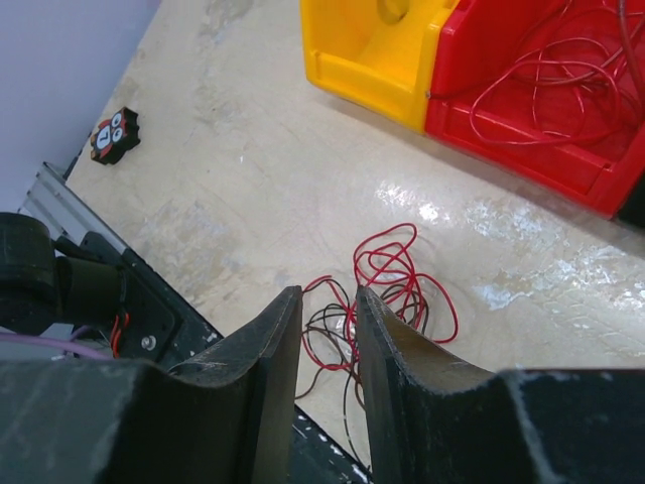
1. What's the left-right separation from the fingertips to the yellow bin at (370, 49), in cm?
right by 3.5 centimeters
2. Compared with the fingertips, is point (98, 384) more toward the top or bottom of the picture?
bottom
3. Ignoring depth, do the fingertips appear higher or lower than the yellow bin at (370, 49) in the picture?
lower
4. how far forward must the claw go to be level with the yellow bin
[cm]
approximately 26.1 centimeters
